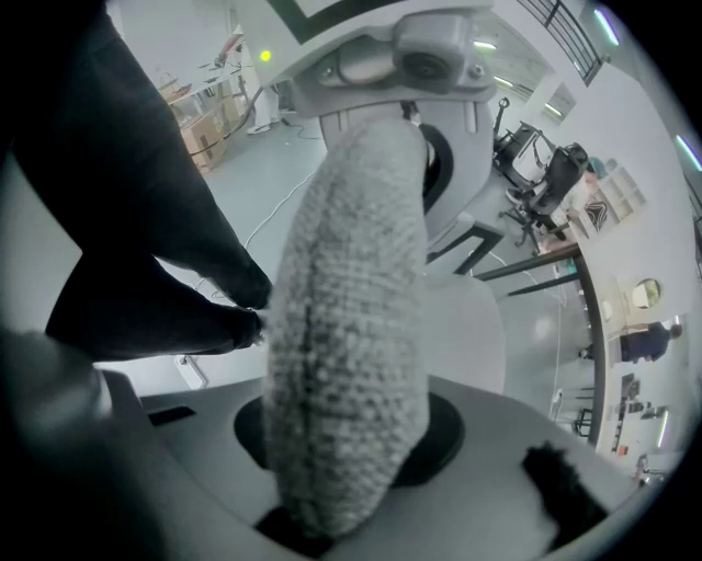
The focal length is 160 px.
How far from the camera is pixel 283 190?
3.517 ft

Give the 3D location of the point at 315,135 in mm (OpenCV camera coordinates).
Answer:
(-435, -1628, 1458)

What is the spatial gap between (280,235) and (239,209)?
417 millimetres

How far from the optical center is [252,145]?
52.17 inches

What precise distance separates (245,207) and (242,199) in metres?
0.098

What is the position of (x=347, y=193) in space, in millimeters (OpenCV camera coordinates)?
(-3, -36, 62)

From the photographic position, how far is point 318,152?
1.309m

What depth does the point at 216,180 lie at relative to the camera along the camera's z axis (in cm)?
106.8

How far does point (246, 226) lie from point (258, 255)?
0.854ft

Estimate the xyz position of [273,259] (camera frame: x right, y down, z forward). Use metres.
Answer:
(-0.453, -0.121, 0.865)

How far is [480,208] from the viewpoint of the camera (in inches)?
56.11

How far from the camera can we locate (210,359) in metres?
0.620

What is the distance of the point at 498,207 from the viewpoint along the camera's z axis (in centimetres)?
152.1

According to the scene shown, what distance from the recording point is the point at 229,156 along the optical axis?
1.232 meters

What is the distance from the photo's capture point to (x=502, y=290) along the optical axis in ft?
3.449
